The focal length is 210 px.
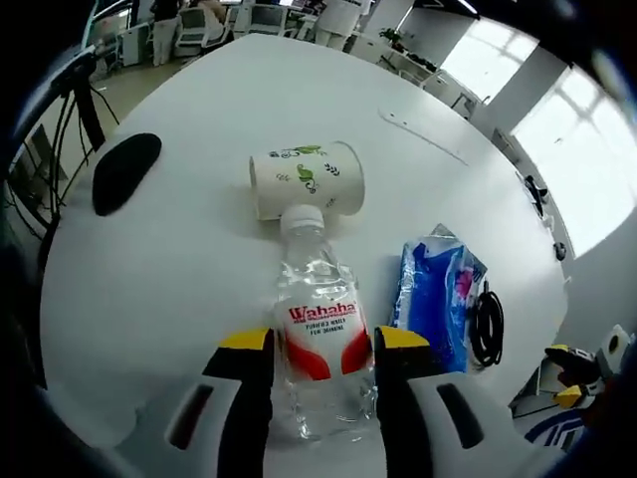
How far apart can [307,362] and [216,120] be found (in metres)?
0.279

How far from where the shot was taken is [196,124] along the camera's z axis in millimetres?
201

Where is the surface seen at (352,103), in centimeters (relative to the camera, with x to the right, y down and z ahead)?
(5.4, -26.4, 35.0)

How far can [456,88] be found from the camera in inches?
92.93

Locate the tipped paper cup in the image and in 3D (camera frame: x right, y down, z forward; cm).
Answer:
(306, 179), at (-1.4, -4.1, 14.4)

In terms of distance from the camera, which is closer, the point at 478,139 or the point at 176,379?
the point at 176,379

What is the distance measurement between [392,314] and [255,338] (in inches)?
4.70

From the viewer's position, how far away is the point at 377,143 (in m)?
0.302

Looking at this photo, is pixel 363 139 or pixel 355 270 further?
pixel 363 139

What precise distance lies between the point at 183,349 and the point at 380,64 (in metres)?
3.645

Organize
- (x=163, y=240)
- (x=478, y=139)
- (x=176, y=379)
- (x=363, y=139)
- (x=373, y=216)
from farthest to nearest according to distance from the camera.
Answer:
(x=478, y=139), (x=363, y=139), (x=373, y=216), (x=163, y=240), (x=176, y=379)

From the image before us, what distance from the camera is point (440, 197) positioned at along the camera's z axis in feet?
0.979

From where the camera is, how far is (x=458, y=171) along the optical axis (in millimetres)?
385

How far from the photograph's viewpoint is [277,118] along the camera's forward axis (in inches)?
9.90

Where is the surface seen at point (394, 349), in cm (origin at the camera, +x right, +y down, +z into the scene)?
(3.2, 5.1, 8.3)

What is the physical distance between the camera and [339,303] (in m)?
0.108

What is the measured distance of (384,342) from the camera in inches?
3.52

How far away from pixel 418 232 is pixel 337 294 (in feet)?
0.566

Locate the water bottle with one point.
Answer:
[320,344]
